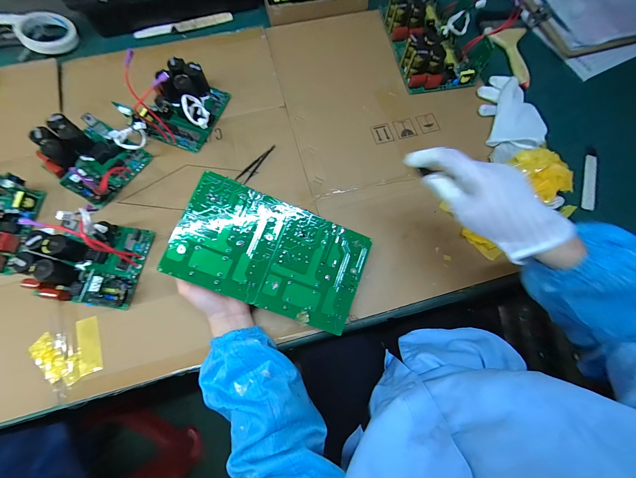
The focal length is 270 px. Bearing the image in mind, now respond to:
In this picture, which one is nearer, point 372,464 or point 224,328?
point 372,464

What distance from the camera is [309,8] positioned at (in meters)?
0.583

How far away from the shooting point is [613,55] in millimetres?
552

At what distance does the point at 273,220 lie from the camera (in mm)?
355

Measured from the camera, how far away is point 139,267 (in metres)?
0.405

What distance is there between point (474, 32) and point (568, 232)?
58.1 cm

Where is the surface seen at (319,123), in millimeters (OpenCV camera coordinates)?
(2, -216, 508)

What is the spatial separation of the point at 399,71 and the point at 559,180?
1.139 feet

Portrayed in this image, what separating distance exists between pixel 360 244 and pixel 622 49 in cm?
71.0

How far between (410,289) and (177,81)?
51.5 cm

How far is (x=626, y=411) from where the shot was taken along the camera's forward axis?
0.181 m

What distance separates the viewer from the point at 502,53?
57.6 centimetres

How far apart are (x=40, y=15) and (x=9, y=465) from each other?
829mm

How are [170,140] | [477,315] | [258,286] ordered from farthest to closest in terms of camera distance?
[477,315] → [170,140] → [258,286]

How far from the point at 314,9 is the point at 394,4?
169 millimetres

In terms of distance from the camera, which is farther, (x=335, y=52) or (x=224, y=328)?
(x=335, y=52)

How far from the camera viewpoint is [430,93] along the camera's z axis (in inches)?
20.91

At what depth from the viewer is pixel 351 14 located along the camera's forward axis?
592 millimetres

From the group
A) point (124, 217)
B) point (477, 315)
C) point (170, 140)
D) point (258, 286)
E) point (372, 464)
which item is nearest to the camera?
point (372, 464)

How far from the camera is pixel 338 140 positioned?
49.7cm

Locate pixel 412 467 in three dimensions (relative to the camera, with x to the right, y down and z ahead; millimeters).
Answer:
(88, 213, 253)

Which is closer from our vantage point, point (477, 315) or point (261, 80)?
point (261, 80)

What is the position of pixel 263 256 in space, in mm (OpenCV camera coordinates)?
(-70, 22, 348)
